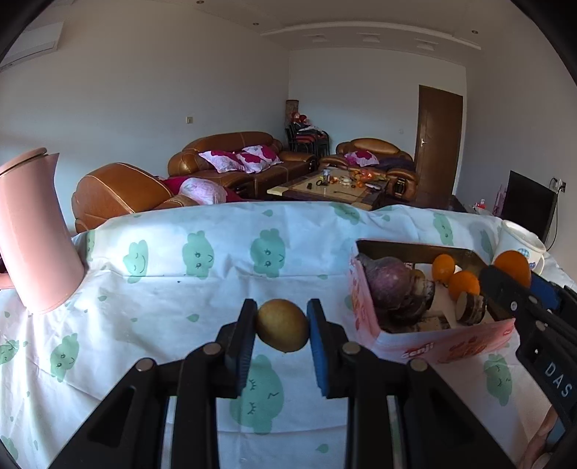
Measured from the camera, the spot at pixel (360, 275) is 20.8 cm away.
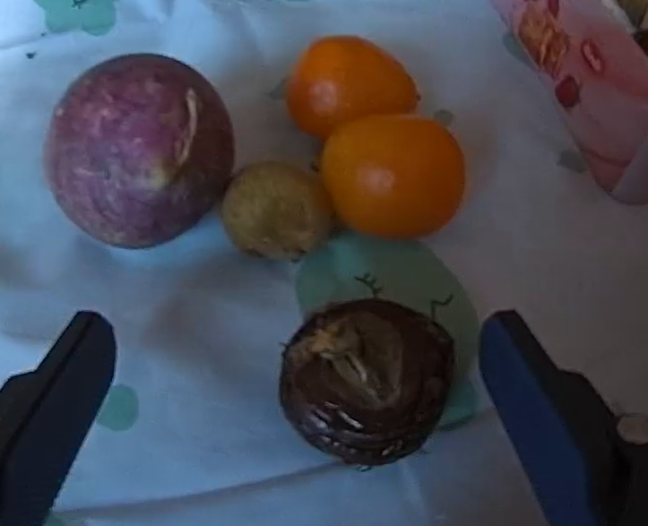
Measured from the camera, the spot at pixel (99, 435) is 11.8 cm away.
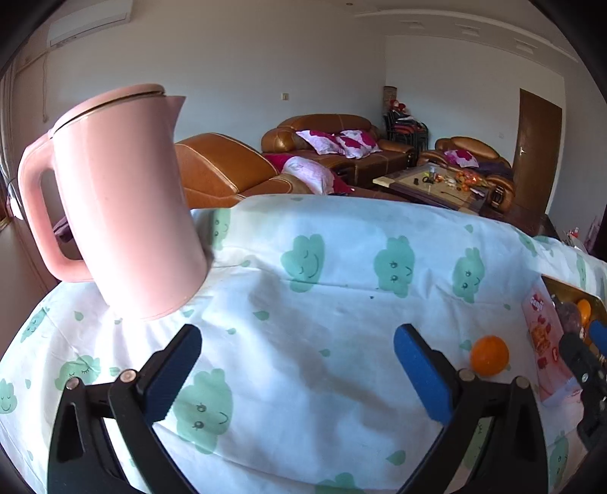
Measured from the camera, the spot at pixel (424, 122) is 318.9 cm away.
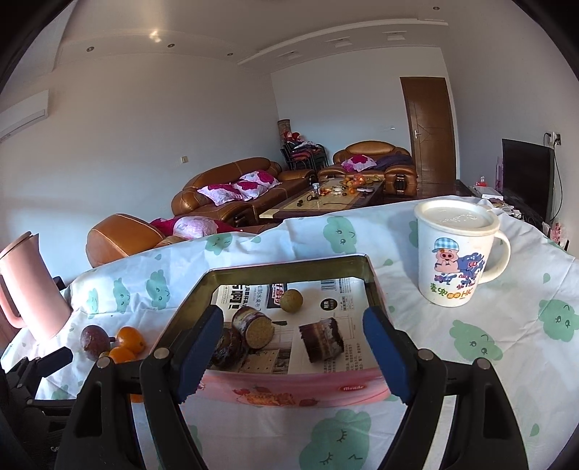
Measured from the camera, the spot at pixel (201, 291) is 25.3 cm away.
